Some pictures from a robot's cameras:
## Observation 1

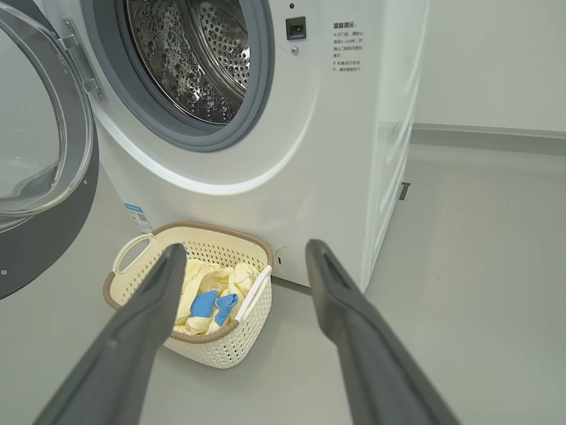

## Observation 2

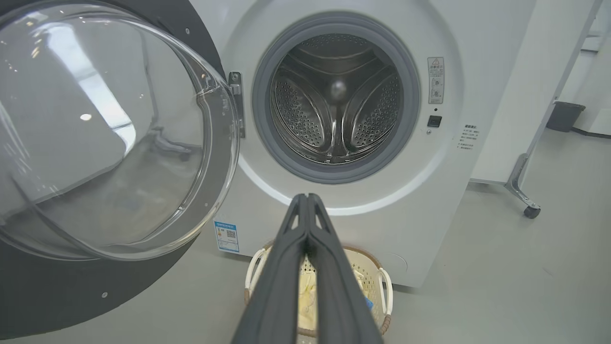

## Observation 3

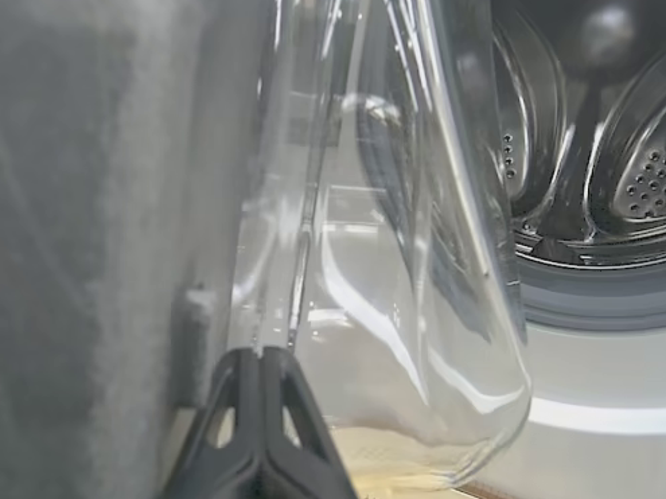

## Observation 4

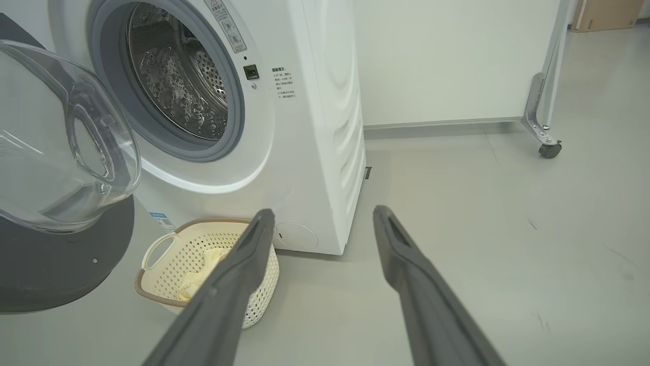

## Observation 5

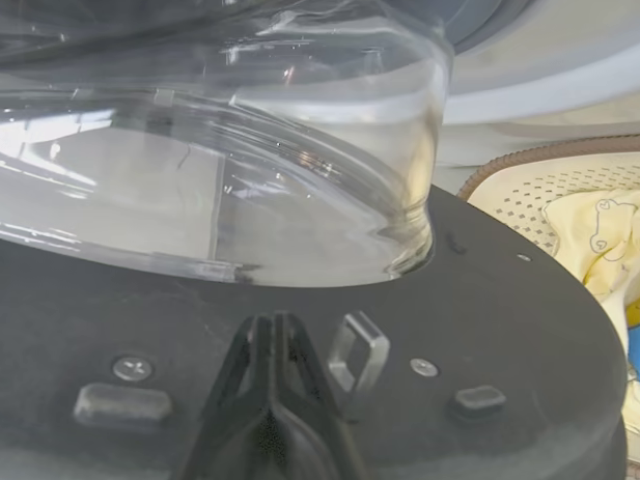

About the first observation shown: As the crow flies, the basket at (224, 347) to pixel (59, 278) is 57.7 cm.
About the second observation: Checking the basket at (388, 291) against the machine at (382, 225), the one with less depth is the basket.
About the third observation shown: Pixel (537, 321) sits 51.4 cm from the camera.
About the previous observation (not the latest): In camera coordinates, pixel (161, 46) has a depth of 53.8 cm.
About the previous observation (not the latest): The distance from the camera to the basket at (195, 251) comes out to 66.9 cm.
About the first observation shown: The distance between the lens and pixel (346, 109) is 34.6 cm.
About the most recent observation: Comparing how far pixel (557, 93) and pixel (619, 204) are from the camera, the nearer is pixel (557, 93).
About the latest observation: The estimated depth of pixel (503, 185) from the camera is 50.5 cm.
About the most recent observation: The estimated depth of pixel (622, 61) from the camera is 26.3 cm.
